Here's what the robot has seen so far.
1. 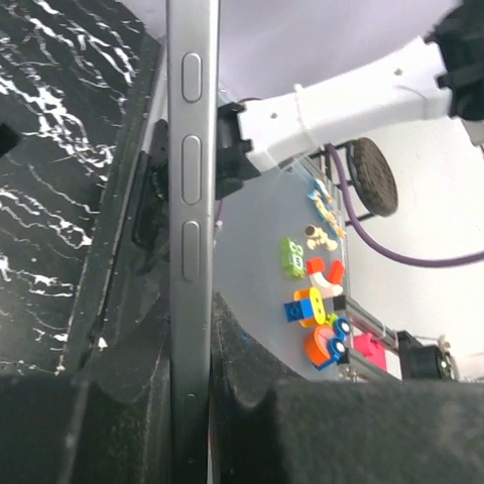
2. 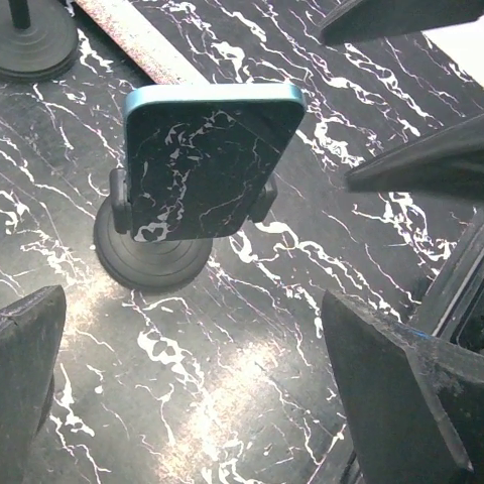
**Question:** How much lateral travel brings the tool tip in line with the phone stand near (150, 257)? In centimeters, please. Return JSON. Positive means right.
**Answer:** {"right_cm": -4.2}

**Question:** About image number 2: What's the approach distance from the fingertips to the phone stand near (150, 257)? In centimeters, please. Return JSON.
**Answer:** {"estimate_cm": 16.6}

